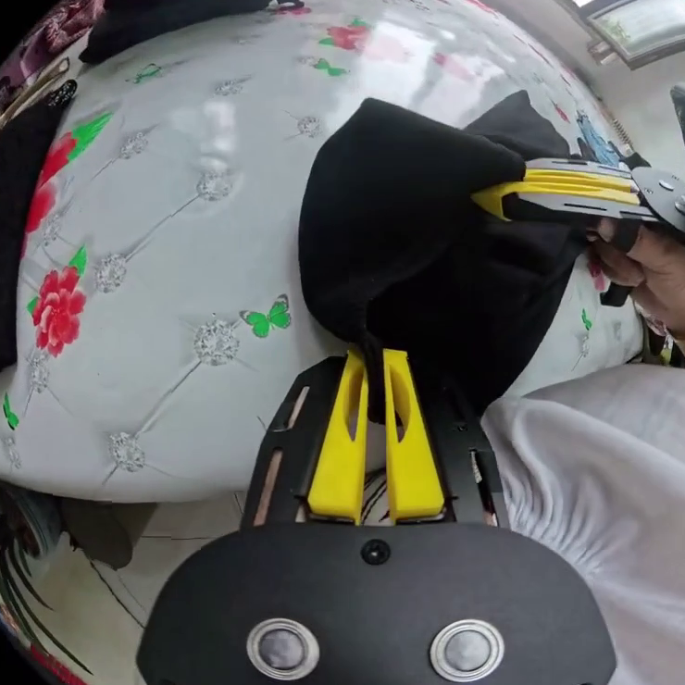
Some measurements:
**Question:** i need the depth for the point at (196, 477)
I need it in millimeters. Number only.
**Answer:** 201

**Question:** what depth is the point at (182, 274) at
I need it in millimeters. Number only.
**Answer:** 212

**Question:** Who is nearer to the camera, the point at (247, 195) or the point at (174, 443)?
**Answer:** point at (174, 443)

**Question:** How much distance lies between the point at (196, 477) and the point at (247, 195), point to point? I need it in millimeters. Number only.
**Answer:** 266

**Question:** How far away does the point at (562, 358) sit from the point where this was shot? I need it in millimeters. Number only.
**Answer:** 315

